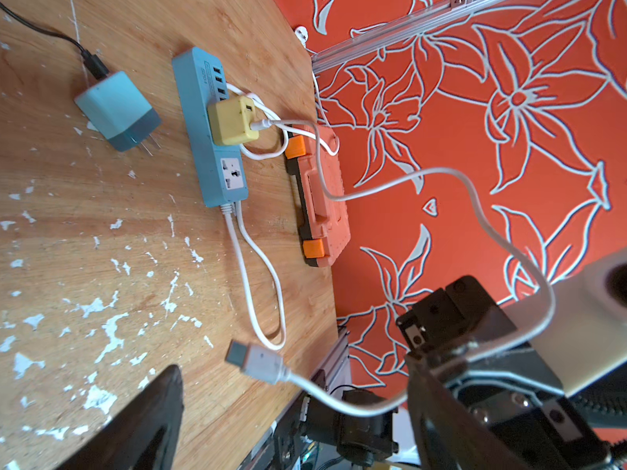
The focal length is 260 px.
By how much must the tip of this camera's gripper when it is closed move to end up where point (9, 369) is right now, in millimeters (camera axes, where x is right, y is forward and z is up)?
(-170, 46, -26)

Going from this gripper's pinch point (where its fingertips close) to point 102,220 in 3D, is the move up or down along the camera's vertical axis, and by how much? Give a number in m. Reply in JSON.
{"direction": "up", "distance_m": 0.059}

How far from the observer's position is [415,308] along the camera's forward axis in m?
0.215

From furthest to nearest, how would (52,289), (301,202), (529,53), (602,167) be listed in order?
1. (529,53)
2. (602,167)
3. (301,202)
4. (52,289)

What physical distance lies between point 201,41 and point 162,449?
1.274 ft

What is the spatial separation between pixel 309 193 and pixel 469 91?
490mm

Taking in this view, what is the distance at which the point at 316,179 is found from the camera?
1.729 feet

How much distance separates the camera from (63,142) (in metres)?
0.175

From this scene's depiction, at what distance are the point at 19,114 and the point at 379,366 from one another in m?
0.799

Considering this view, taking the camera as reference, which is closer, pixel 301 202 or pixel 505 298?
pixel 301 202

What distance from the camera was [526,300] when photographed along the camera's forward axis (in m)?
0.189

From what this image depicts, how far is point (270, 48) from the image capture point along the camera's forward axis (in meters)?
0.497

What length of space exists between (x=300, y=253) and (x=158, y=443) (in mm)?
454

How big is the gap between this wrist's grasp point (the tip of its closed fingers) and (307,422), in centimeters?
45.0

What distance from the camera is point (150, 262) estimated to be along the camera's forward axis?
0.230 meters

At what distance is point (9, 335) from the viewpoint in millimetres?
144

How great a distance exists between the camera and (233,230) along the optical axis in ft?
1.065

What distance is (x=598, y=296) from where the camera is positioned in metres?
0.157

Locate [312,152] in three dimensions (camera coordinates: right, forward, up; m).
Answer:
(-0.004, 0.498, 0.146)

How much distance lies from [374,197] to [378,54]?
37.8cm

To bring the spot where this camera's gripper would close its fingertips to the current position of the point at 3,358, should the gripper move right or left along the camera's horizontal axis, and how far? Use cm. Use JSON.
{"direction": "left", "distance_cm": 17.2}

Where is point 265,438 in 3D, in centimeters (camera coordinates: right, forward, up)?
(-6.9, 37.3, -26.6)

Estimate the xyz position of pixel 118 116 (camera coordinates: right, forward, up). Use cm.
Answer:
(-14.9, 18.8, 8.5)

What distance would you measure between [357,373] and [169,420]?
0.757 m

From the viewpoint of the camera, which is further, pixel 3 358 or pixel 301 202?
pixel 301 202

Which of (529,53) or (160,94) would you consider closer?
(160,94)

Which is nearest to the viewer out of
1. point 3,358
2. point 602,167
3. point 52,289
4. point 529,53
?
point 3,358
